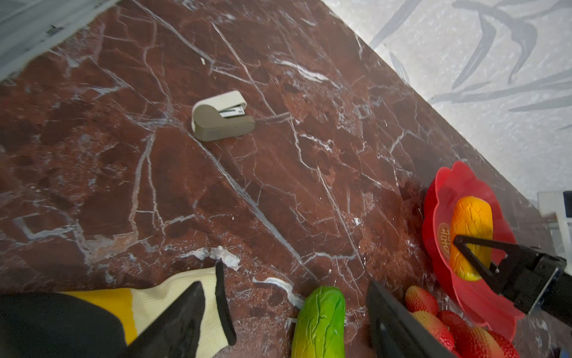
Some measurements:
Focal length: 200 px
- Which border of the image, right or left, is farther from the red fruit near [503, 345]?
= left
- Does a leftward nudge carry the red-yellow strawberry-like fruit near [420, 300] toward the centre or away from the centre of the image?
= toward the centre
